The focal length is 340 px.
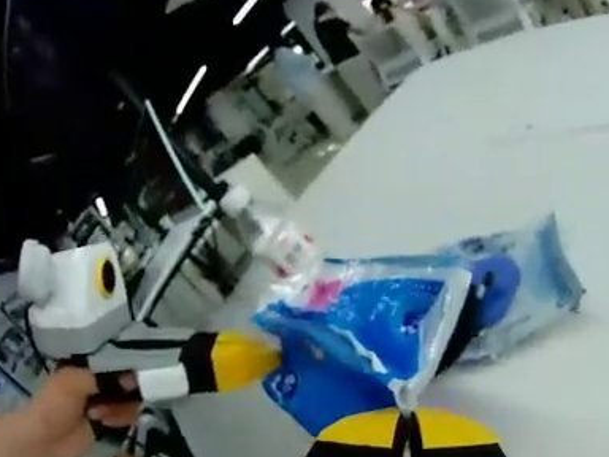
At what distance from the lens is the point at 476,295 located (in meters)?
0.22

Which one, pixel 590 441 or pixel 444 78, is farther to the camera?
pixel 444 78

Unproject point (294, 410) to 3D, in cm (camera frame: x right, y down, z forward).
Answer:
(-1.2, 10.6, 17.9)

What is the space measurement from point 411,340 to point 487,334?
14.2 cm

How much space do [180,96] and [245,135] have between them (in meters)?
1.35

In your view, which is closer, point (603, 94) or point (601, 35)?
point (603, 94)

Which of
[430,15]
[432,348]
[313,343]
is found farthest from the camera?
[430,15]

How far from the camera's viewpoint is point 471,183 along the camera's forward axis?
1.214 feet

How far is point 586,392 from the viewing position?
132 mm

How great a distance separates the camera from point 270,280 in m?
0.58

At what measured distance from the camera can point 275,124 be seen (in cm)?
474.4

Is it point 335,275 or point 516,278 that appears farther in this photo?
point 516,278

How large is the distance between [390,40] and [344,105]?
1.28m

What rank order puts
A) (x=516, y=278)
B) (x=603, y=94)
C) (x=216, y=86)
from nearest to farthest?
(x=516, y=278), (x=603, y=94), (x=216, y=86)

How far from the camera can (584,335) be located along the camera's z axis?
15.8 centimetres

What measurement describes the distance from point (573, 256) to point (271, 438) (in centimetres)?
34.4

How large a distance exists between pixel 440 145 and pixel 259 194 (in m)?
1.59

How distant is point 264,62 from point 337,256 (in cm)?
491.7

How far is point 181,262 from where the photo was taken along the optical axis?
2.017 ft

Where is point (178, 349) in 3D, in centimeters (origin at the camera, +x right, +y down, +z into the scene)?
(-8.4, 7.3, 19.3)

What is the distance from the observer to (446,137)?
0.51m

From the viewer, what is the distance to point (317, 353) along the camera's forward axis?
0.16 m

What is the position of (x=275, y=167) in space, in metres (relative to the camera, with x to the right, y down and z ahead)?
(-0.446, -0.873, 4.810)
